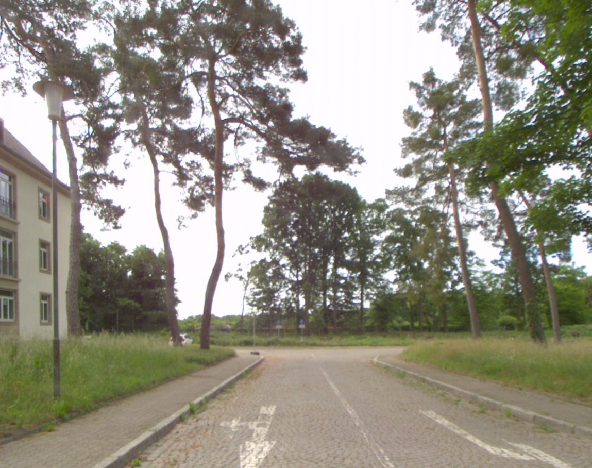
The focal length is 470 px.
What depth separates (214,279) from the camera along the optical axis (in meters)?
25.0

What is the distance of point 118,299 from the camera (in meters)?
74.4

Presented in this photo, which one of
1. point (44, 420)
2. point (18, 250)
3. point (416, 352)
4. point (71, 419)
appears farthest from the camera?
point (18, 250)

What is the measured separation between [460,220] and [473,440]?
119 feet

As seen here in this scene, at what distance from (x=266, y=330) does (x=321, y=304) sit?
412 inches

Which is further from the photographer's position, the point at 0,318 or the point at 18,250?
the point at 18,250

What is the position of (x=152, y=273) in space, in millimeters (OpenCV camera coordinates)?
(-24223, 6759, 78611)

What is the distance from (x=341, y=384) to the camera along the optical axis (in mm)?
14090

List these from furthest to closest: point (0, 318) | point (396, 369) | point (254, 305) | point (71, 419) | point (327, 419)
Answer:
point (254, 305)
point (0, 318)
point (396, 369)
point (327, 419)
point (71, 419)

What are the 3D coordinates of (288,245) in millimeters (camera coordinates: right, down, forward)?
(-1400, 2184, 80403)

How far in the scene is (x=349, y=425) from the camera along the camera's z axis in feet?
25.3

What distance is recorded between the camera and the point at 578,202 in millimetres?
10696

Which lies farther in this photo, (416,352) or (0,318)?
(0,318)

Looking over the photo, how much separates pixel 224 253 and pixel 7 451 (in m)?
19.8

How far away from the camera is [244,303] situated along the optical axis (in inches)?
3019

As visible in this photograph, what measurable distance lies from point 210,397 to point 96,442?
15.7 feet

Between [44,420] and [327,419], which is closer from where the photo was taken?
[44,420]

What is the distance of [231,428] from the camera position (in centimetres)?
726

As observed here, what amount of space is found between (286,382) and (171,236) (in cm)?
1938

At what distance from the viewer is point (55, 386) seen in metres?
7.24

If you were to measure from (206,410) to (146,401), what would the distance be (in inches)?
58.1

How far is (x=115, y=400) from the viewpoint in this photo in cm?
900

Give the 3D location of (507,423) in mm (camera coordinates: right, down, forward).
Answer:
(3927, 3494, 8330)
